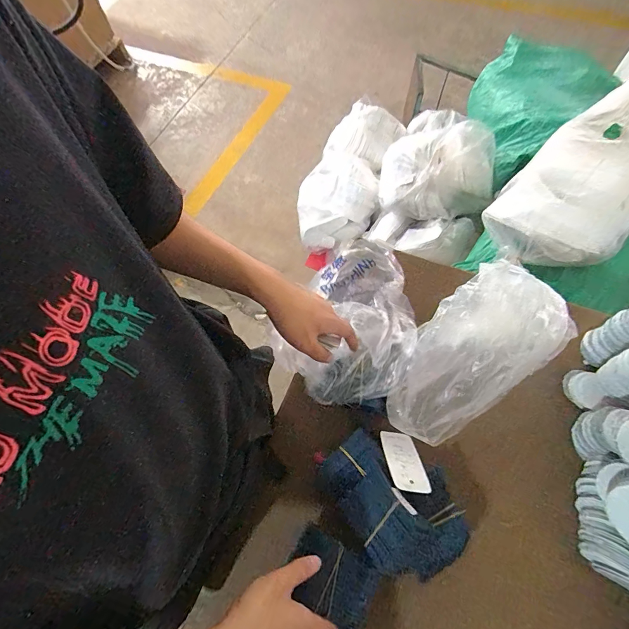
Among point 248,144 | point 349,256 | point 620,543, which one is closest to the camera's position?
point 620,543

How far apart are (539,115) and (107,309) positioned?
1.634 metres

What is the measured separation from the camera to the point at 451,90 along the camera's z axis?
231.3 cm

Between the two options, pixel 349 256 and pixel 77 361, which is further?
pixel 349 256

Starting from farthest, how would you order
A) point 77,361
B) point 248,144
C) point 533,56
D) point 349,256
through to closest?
point 248,144 → point 533,56 → point 349,256 → point 77,361

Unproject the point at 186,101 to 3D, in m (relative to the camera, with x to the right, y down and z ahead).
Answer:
(-0.770, -1.275, 2.209)

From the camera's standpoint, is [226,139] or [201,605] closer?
[201,605]

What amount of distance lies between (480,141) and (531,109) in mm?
410

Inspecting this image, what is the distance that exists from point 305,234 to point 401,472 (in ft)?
4.020

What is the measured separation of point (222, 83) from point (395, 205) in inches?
67.42

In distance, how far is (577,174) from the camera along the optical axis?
0.928 m

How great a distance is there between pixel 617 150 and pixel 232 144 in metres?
1.750

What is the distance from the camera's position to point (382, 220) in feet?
4.685

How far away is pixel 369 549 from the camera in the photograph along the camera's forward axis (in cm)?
45.4

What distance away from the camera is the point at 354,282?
2.241 feet

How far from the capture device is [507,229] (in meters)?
0.978

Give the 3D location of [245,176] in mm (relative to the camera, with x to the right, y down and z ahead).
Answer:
(-348, -697, 1863)

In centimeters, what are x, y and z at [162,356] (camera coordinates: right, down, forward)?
(-11.5, 3.2, 28.0)

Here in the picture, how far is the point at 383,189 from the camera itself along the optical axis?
1.325 meters

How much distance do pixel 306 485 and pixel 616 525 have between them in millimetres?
392

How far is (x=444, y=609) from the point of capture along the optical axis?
512 millimetres

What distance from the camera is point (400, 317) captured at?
1.983 feet

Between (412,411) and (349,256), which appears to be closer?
(412,411)
